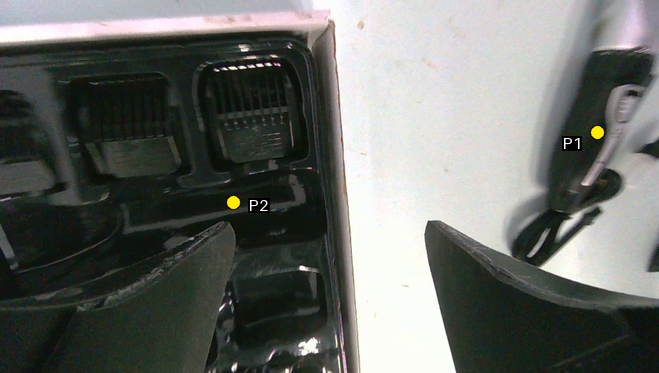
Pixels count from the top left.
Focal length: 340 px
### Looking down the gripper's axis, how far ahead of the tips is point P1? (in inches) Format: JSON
{"result_in": 4.1}

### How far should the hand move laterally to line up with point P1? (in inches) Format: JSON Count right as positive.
{"right_in": 7.7}

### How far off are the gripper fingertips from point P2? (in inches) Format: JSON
{"result_in": 2.8}

